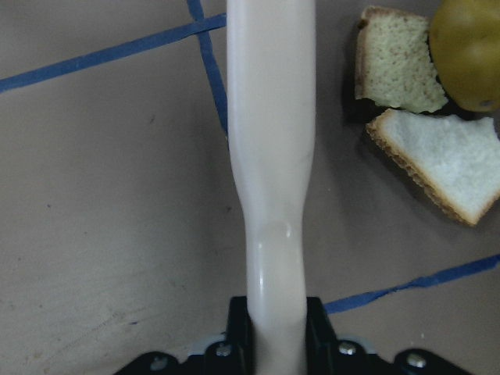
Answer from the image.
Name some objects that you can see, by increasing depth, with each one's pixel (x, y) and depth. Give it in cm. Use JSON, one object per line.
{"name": "yellow fruit", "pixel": [464, 41], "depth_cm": 22.7}
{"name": "bread slice", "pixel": [394, 67], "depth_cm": 26.2}
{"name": "bread slice", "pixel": [455, 161], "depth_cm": 26.8}
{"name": "blue tape", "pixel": [201, 25], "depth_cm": 28.3}
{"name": "blue tape", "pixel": [213, 73], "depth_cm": 28.4}
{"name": "blue tape", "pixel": [357, 301], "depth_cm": 29.0}

